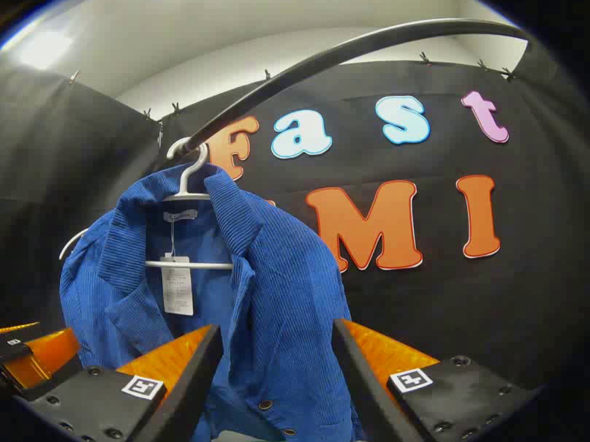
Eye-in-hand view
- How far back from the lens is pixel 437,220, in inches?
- Around 26.6 inches.
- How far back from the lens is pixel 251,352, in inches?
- Around 9.0 inches.
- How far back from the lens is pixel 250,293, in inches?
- Around 8.9 inches.
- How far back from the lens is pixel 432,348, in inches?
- Around 23.5 inches.
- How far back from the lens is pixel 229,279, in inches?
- Around 11.5 inches.
